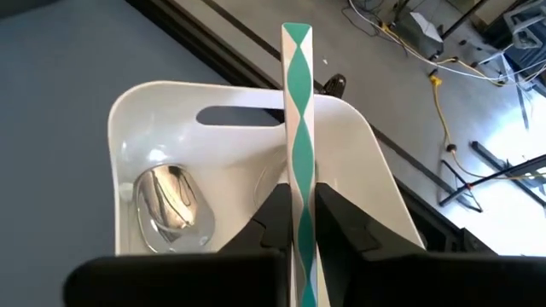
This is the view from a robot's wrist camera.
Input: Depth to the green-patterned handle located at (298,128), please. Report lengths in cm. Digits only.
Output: 9.5
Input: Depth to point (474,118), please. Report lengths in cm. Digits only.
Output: 246.5
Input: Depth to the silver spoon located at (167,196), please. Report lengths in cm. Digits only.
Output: 17.8
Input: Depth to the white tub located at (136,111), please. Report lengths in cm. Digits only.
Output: 13.9
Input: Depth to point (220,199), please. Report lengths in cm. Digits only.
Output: 19.7
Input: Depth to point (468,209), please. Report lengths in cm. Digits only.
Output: 179.1
